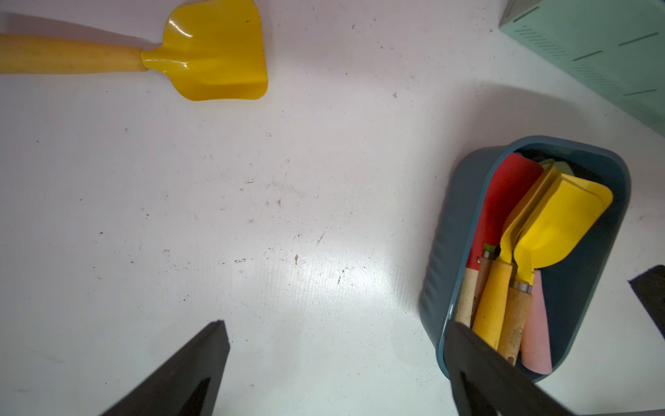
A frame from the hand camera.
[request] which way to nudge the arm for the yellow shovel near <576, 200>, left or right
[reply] right
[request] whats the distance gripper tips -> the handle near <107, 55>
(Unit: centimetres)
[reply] 25.6
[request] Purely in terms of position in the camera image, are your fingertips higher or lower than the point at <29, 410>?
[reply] higher
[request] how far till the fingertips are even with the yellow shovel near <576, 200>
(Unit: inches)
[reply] 5.4
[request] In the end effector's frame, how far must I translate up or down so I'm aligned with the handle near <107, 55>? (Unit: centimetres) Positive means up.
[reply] 10.4
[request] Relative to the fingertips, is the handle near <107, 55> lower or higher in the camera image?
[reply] higher
